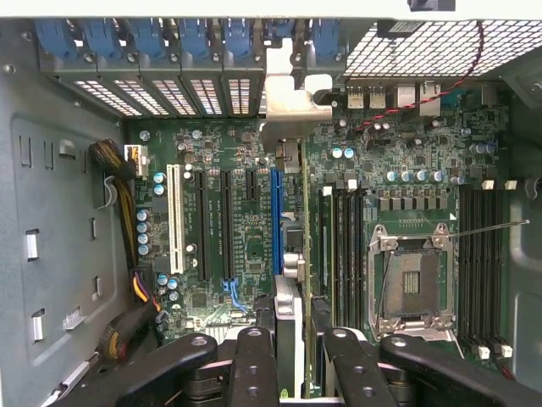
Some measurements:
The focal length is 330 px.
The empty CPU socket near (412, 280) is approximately 7.7 cm in width.
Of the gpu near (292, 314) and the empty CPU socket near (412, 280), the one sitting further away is the empty CPU socket.
